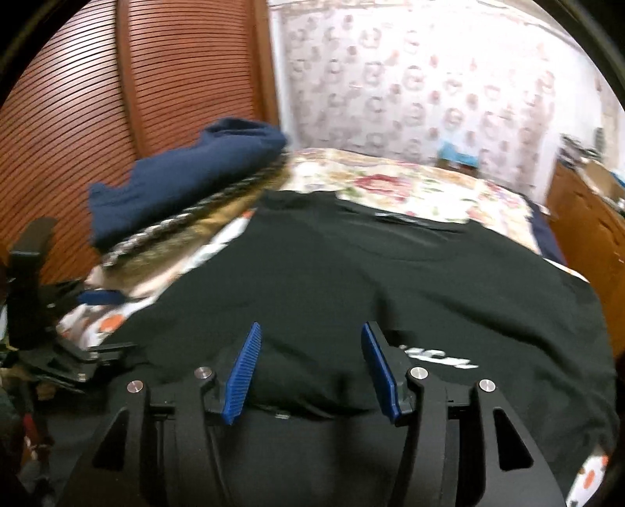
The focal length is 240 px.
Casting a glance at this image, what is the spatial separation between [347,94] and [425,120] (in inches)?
25.74

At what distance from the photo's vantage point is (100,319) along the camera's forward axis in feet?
0.52

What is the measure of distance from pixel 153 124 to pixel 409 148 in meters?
1.80

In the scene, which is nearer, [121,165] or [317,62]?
[121,165]

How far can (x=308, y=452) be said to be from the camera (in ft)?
0.31

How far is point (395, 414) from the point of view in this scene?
6.4 cm

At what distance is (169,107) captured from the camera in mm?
610

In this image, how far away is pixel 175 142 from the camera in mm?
695

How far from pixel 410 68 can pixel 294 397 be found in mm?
2091

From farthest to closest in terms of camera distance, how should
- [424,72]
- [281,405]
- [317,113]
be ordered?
[317,113] > [424,72] > [281,405]

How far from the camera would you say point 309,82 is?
5.447ft

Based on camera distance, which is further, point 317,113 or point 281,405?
point 317,113

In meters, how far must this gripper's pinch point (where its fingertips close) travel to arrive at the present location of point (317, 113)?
2.21

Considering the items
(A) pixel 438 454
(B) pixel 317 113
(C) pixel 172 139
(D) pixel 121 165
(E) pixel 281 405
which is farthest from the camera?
(B) pixel 317 113

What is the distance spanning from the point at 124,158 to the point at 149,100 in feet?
0.70

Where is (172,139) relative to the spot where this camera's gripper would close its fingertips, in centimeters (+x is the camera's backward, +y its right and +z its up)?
(-54.9, -49.0, 49.7)

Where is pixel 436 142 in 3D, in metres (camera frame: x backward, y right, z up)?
(-1.581, 0.971, 1.010)

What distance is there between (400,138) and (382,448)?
2093 mm

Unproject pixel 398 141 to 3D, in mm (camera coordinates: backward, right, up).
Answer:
(-1729, 693, 1049)

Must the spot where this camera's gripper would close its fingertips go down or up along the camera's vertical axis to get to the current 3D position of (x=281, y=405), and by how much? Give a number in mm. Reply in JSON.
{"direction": "down", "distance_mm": 31}

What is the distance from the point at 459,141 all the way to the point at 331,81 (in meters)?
1.13

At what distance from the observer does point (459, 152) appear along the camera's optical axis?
1.53 m

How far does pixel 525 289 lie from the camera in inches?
6.69

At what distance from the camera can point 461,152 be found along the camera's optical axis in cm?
151.8

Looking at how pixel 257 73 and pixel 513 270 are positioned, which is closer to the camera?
pixel 513 270

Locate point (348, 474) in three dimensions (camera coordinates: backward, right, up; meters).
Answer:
(-0.085, 0.017, -0.094)

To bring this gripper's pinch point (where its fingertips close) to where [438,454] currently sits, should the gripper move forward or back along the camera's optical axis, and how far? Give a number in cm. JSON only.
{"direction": "back", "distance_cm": 8.7}
